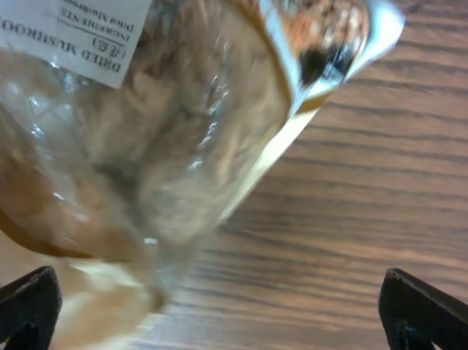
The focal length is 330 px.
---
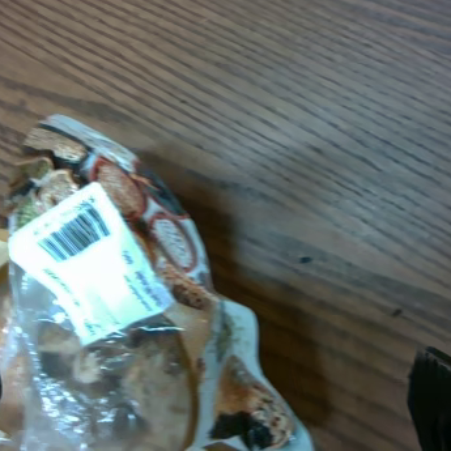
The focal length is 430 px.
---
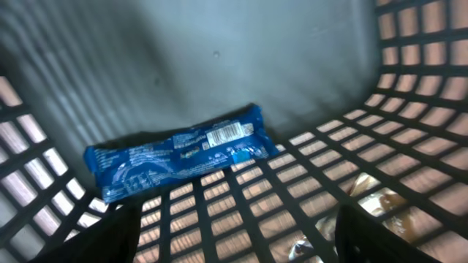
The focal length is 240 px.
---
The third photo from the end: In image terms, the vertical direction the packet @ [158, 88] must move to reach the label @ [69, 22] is up.
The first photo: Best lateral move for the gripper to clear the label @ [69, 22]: right.
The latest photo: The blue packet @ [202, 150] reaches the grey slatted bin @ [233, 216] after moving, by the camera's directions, 3.2 centimetres right, 5.3 centimetres down and 4.3 centimetres back.
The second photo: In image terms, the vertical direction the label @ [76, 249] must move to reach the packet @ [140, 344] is down.
